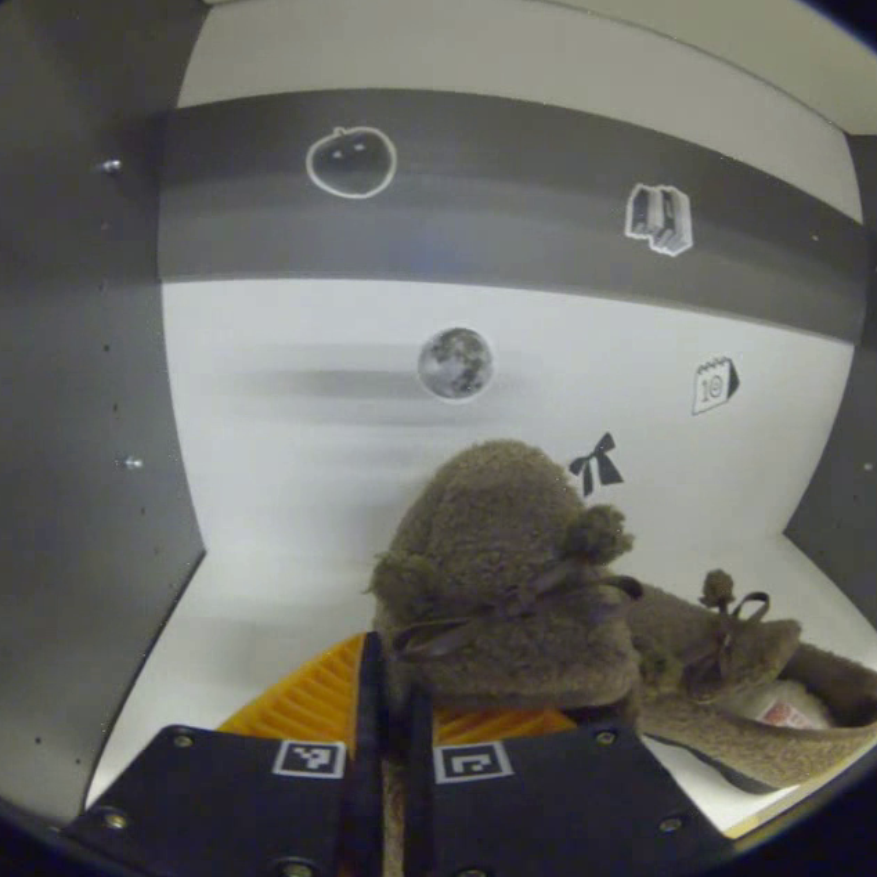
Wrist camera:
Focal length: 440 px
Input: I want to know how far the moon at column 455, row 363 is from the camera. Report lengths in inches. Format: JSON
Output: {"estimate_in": 9.0}
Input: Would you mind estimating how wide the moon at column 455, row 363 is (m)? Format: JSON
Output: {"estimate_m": 0.041}
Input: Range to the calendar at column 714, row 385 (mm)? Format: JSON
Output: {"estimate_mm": 226}
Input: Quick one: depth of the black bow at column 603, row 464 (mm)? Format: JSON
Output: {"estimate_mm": 252}
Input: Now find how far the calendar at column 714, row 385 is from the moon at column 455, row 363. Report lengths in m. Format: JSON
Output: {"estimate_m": 0.172}
